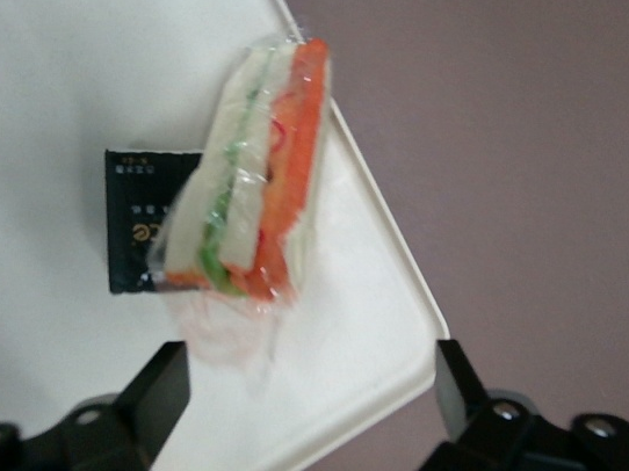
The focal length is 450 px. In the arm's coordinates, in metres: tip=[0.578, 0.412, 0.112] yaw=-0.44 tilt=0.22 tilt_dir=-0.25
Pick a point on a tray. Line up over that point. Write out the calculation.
Tray: at (73, 43)
Where the gripper would land: (286, 265)
Error right in the image ≈ -0.109 m
Error up in the image ≈ 0.128 m
Image right, in the arm's axes = (cos(yaw), sin(yaw)) = (cos(-0.44), sin(-0.44)) = (0.905, -0.426)
Image up, in the arm's axes = (-sin(yaw), cos(yaw)) = (0.426, 0.905)
Move = error right × image right + error up × image up = -0.109 × (0.905, -0.426) + 0.128 × (0.426, 0.905) = (-0.044, 0.162) m
Goal = tip + move = (0.578, 0.412) + (-0.044, 0.162) = (0.534, 0.574) m
Distance to move = √((-0.044)² + 0.162²) = 0.168 m
Lined up to begin with (within 0.02 m)? 0.168 ≥ 0.02, so no
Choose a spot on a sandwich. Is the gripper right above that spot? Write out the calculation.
Sandwich: at (248, 191)
Where the gripper would land: (286, 265)
Error right in the image ≈ -0.020 m
Error up in the image ≈ 0.052 m
Image right, in the arm's axes = (cos(yaw), sin(yaw)) = (cos(-0.44), sin(-0.44)) = (0.905, -0.426)
Image up, in the arm's axes = (-sin(yaw), cos(yaw)) = (0.426, 0.905)
Move = error right × image right + error up × image up = -0.020 × (0.905, -0.426) + 0.052 × (0.426, 0.905) = (0.004, 0.056) m
Goal = tip + move = (0.578, 0.412) + (0.004, 0.056) = (0.582, 0.468) m
Distance to move = √(0.004² + 0.056²) = 0.056 m
Lined up (within 0.02 m)? 0.056 ≥ 0.02, so no
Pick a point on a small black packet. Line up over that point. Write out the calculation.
Small black packet: at (143, 218)
Where the gripper would land: (286, 265)
Error right in the image ≈ -0.073 m
Error up in the image ≈ 0.036 m
Image right, in the arm's axes = (cos(yaw), sin(yaw)) = (cos(-0.44), sin(-0.44)) = (0.905, -0.426)
Image up, in the arm's axes = (-sin(yaw), cos(yaw)) = (0.426, 0.905)
Move = error right × image right + error up × image up = -0.073 × (0.905, -0.426) + 0.036 × (0.426, 0.905) = (-0.051, 0.064) m
Goal = tip + move = (0.578, 0.412) + (-0.051, 0.064) = (0.527, 0.476) m
Distance to move = √((-0.051)² + 0.064²) = 0.082 m
Lined up to begin with (within 0.02 m)? 0.082 ≥ 0.02, so no
